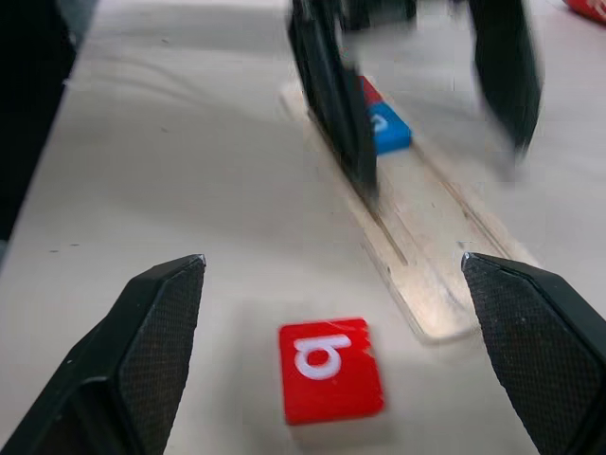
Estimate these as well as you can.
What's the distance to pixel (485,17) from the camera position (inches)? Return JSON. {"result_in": 6.3}
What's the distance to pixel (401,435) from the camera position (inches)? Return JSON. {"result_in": 4.2}
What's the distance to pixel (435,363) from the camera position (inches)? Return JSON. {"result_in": 4.8}
